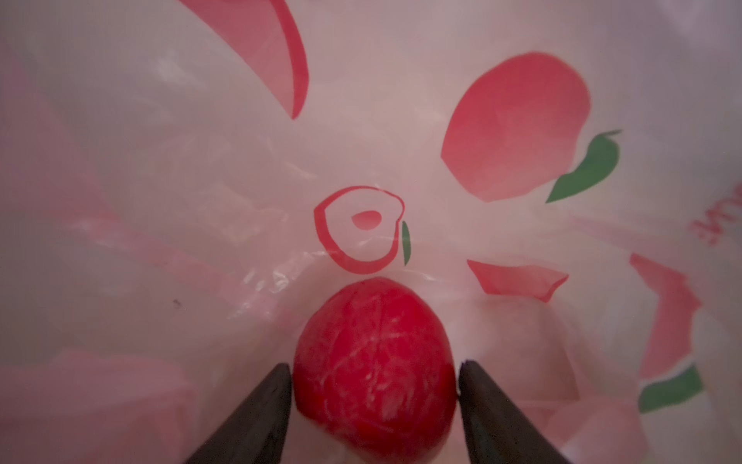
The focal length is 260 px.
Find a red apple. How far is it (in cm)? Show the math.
Pixel: (373, 353)
Opposite edges: (307, 324), (454, 413)
Apparent size = sqrt((454 - 307)^2 + (413 - 324)^2) = 172 px
Real size: about 5.7 cm
Distance = focal length * real size / apparent size = 260 * 5.7 / 172 = 8.6 cm
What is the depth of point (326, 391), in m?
0.079
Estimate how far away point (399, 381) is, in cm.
7.9
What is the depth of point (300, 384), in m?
0.084
